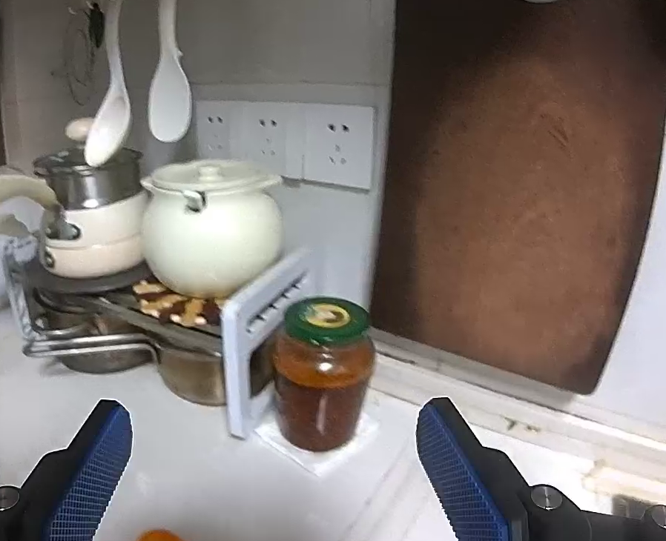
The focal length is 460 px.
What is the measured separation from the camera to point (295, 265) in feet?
1.619

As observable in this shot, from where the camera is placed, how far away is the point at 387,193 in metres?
0.463

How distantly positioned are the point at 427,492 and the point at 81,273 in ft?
1.516

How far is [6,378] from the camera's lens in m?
0.495

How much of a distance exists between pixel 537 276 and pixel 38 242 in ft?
1.883

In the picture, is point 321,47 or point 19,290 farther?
point 19,290

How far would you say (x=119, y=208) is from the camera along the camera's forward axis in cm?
50.3

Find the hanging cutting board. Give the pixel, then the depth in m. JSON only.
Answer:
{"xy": [526, 171], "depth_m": 0.388}

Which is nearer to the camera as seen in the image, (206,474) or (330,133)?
(206,474)

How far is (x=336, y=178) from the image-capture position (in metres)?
0.509

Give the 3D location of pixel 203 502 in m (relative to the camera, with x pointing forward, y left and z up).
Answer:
(0.381, 0.117, -0.220)

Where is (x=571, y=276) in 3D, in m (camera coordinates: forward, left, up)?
(0.393, -0.228, -0.004)

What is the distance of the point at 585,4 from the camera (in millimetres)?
308

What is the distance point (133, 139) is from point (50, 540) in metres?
0.613

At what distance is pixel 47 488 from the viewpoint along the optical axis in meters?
0.068

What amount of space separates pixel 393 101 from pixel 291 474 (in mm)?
384

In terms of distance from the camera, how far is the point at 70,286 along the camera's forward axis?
1.579 ft

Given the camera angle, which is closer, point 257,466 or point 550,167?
point 550,167
